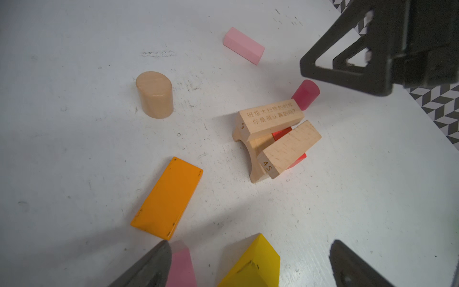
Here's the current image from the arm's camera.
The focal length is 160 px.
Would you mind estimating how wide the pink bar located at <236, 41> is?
around 0.034 m

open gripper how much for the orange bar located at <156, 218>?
around 0.029 m

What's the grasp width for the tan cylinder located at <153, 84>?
around 0.029 m

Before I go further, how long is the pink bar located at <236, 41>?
around 0.063 m

